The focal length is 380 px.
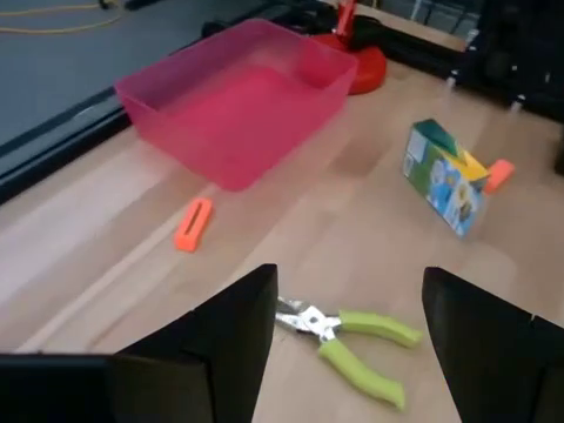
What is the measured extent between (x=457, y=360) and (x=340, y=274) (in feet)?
0.928

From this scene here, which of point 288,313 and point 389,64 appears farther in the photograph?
point 389,64

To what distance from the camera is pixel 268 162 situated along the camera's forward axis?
0.440m

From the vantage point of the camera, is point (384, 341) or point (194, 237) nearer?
point (384, 341)

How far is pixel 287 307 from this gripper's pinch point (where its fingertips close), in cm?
22.7

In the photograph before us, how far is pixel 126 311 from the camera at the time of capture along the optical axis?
33.3 cm

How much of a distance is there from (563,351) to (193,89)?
0.540 metres

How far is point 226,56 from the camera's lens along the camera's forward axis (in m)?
0.555

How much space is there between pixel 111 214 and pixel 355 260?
25.2 cm

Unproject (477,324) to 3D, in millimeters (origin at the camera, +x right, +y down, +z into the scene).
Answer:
(39, 23, 73)

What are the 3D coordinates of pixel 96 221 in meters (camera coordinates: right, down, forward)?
(-0.184, 0.010, 0.396)

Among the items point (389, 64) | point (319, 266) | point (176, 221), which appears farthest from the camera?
point (389, 64)

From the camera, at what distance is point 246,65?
0.591m

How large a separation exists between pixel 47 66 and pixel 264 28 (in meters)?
2.168

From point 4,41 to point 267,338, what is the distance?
2978 millimetres

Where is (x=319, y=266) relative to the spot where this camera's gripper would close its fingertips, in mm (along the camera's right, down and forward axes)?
(17, 33, 261)

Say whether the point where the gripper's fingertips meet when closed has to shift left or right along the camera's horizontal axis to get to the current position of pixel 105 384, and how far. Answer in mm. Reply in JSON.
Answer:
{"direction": "left", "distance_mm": 36}

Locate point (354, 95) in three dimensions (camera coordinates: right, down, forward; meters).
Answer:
(0.109, -0.173, 0.564)

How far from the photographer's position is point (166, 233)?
38.9 cm

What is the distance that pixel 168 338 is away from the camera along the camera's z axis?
2.54 inches

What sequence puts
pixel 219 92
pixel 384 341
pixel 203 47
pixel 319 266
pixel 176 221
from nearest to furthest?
pixel 384 341 < pixel 319 266 < pixel 176 221 < pixel 203 47 < pixel 219 92

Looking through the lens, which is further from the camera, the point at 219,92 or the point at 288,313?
the point at 219,92

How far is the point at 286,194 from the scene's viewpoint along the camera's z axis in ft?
1.408

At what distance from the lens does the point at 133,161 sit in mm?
454

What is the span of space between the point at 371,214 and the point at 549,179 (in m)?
0.255

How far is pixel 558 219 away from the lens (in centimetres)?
41.8

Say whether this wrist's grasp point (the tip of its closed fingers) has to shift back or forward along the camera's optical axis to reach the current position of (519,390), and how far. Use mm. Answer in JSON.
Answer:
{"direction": "back", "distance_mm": 48}
